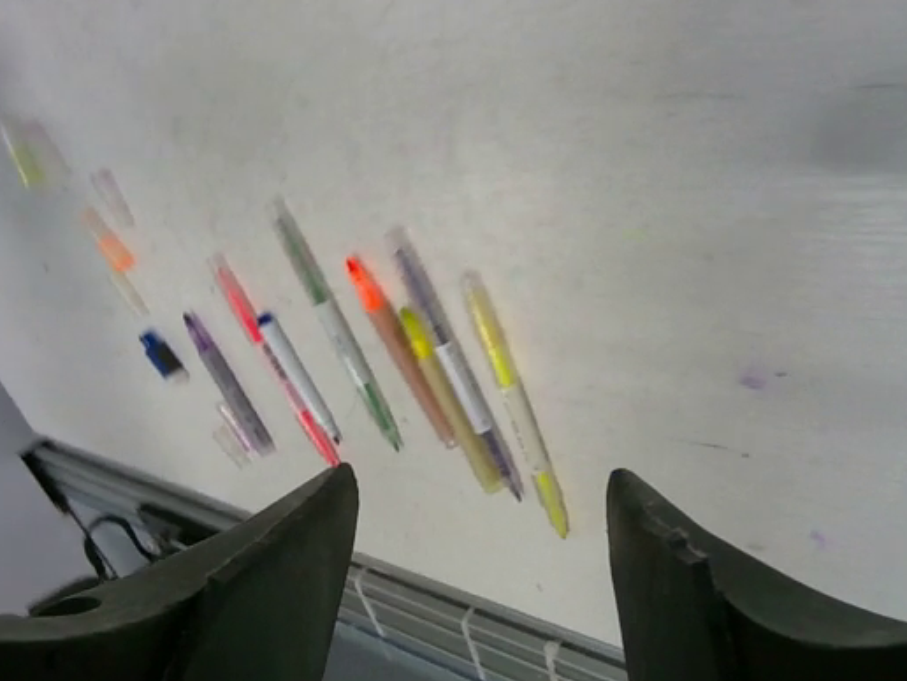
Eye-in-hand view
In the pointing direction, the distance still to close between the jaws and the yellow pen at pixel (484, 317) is 14.0 cm.
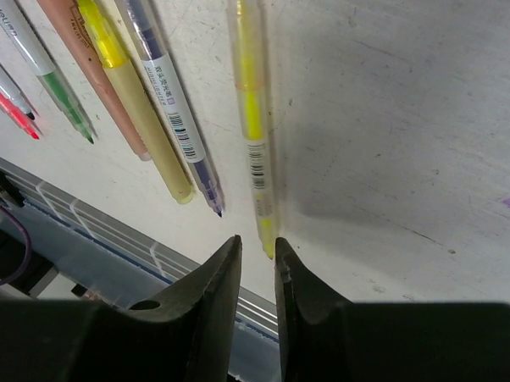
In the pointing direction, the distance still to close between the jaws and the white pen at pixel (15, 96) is 9.3 cm.
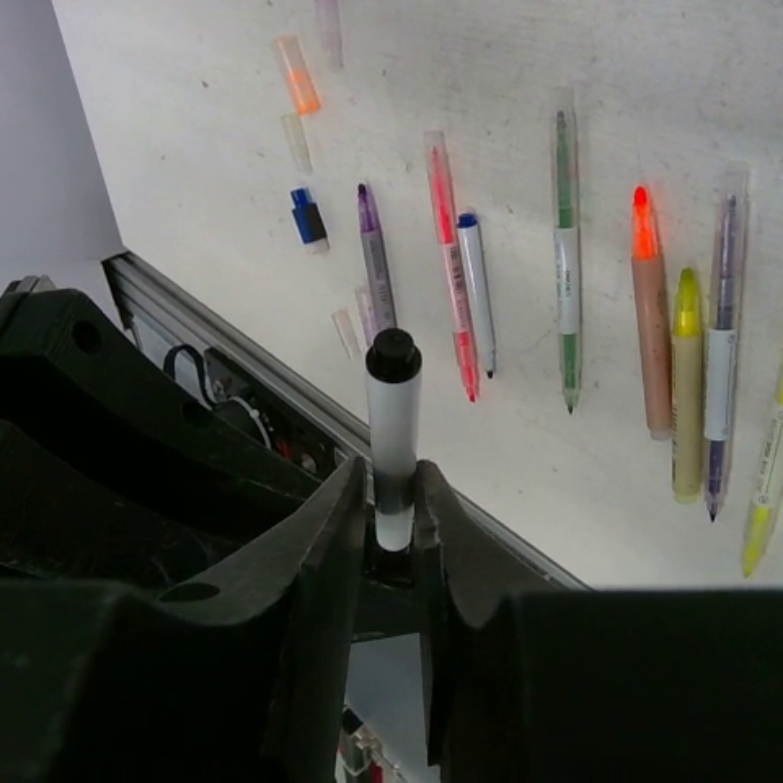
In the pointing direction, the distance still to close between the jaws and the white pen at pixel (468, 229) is 17.5 cm.
